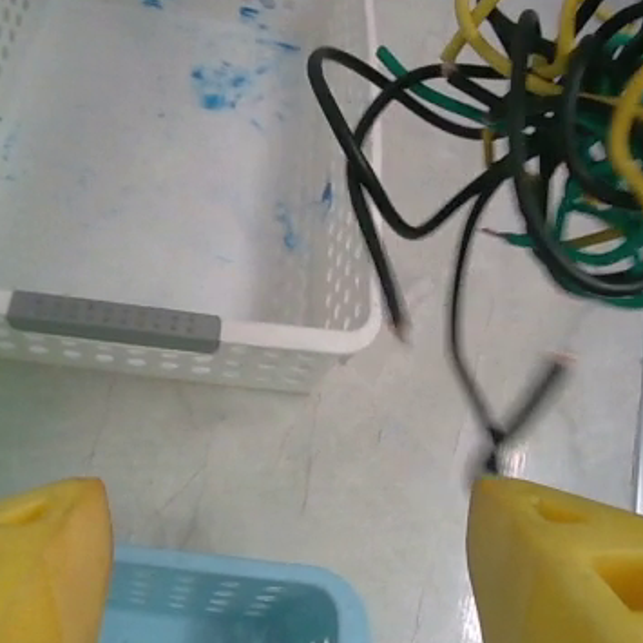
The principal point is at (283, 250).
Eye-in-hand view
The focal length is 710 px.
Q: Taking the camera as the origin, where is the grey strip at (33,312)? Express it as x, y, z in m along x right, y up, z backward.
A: (-0.093, -0.023, -0.264)
